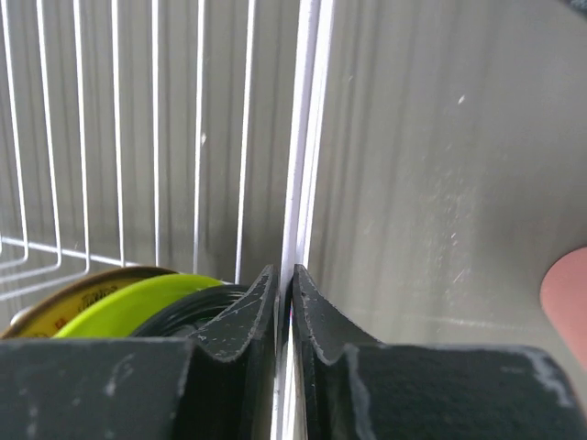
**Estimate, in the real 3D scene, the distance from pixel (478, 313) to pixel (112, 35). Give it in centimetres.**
31.4

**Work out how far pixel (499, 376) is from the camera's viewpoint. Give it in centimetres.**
3.2

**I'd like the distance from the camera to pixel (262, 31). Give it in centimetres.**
22.6

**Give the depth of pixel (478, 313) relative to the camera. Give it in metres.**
0.240

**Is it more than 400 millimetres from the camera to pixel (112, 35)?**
no

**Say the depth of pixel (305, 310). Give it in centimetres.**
9.5

